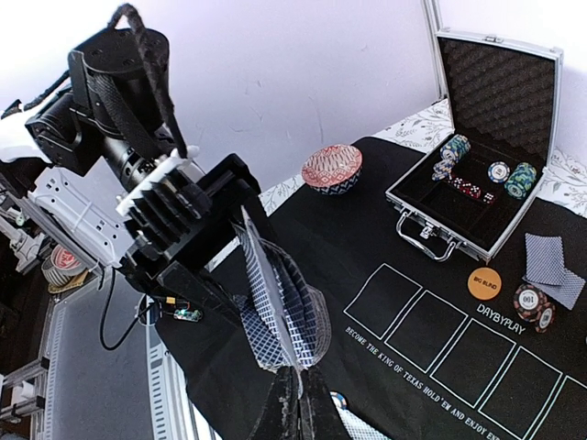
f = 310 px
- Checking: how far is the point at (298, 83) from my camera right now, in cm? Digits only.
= 62.1
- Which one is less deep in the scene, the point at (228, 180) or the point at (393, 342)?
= point at (228, 180)
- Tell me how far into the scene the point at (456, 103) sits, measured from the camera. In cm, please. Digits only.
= 49.1
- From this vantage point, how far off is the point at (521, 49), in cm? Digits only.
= 29.4
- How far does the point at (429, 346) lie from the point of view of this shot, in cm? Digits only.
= 34.5
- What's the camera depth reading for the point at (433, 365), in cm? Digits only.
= 32.8
